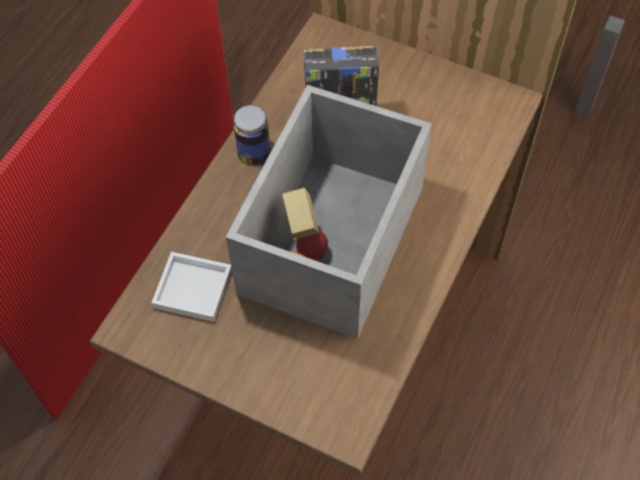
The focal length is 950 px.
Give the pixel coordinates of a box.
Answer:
[300, 213]

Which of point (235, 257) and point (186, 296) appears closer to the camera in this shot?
point (235, 257)

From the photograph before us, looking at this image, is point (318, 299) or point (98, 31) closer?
point (318, 299)

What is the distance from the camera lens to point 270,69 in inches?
125.25

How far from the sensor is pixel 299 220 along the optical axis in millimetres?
1827

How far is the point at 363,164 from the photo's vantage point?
2.012 meters

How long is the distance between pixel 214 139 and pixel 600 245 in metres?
1.183

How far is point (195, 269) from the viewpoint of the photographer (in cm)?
192.3

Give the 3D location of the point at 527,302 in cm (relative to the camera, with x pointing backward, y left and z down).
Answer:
(-272.0, -59.3, 17.9)

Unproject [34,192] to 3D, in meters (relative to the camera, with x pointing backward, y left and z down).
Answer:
(-2.014, 0.604, -0.101)

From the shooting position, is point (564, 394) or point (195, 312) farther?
point (564, 394)

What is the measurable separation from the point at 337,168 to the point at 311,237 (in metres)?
0.231

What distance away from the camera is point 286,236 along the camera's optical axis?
6.434 feet

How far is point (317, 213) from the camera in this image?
198.9 cm

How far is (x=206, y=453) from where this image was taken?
2500mm

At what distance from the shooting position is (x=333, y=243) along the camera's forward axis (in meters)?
1.951

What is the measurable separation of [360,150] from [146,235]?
2.878ft

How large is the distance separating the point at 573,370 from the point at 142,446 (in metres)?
1.183
